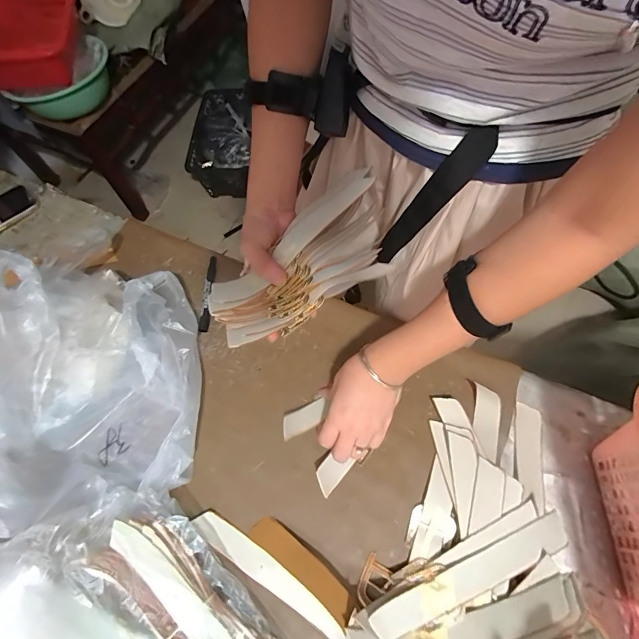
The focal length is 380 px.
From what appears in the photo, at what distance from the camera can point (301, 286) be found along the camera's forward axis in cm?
42.9

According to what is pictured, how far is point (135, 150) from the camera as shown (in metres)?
1.769

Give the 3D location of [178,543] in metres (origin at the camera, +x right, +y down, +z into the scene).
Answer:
(-0.155, 0.243, 0.419)

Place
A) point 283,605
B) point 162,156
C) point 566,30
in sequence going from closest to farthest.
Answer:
point 566,30 < point 283,605 < point 162,156

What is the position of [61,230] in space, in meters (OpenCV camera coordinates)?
(-0.472, -0.163, 0.666)

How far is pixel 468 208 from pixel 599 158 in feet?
0.501

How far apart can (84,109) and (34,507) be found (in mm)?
1160

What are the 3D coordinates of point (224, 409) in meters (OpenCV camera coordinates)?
(-0.131, 0.122, 0.519)

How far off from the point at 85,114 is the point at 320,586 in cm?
137.3

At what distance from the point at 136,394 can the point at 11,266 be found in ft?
0.772

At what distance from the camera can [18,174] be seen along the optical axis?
1.488 meters

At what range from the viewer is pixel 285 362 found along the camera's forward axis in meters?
0.546

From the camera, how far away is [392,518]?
45.9 cm

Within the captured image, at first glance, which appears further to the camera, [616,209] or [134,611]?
[134,611]

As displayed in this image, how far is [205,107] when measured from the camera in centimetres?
160.3

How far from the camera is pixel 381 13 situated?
27.2cm

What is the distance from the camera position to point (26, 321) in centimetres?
47.4

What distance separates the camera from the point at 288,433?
0.479m

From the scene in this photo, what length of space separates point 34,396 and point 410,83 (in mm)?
567

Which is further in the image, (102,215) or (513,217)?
(102,215)

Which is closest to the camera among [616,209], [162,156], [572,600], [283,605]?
[616,209]

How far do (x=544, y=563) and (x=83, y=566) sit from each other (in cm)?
47.3

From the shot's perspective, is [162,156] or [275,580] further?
[162,156]
